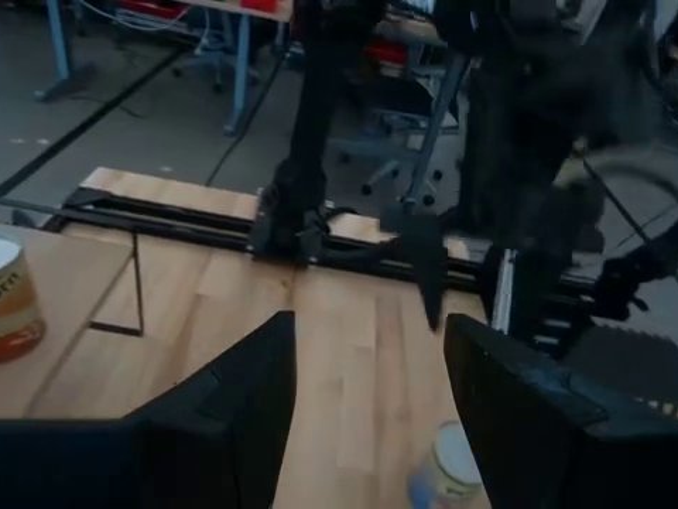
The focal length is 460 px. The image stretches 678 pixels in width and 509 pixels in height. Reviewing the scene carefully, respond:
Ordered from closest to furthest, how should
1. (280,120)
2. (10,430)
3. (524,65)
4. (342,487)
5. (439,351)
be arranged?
(10,430), (524,65), (342,487), (439,351), (280,120)

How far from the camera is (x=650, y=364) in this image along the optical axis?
206.5 cm

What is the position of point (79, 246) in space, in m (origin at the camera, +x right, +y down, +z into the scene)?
(-0.295, -0.009, 0.516)

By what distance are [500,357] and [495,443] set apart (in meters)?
0.02

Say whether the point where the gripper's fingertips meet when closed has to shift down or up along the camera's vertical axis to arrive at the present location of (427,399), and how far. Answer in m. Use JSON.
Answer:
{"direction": "down", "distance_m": 0.180}

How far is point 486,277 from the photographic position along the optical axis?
822 mm

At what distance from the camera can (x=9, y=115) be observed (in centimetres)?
280.7

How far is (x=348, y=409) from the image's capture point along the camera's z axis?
0.59 metres

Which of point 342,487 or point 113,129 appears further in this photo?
point 113,129

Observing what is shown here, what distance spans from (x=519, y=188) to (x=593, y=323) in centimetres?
64.2

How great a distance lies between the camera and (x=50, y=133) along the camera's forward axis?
273.0 centimetres

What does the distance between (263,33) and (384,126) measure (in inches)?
57.32

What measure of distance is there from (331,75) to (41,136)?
9.154ft

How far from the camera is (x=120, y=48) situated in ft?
13.44

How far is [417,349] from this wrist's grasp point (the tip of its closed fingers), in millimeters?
614

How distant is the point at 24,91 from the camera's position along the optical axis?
122.16 inches

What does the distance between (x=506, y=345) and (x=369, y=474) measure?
50.3cm

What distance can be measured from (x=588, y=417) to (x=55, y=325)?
0.47 metres

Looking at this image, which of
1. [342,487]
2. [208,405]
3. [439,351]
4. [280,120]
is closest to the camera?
[208,405]

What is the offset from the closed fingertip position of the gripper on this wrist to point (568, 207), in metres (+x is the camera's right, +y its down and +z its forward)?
(0.153, -0.054, 0.215)

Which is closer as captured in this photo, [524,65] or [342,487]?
[524,65]

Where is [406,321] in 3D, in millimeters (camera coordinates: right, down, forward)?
(109, 109, 745)

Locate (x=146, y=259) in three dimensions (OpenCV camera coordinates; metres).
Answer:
(-0.314, 0.008, 0.742)

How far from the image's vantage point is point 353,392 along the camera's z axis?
61.5 cm

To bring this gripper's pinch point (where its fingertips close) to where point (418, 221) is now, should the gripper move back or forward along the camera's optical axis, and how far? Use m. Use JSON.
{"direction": "forward", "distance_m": 0.233}

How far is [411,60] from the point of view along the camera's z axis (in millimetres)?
2482

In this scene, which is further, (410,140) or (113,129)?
(113,129)
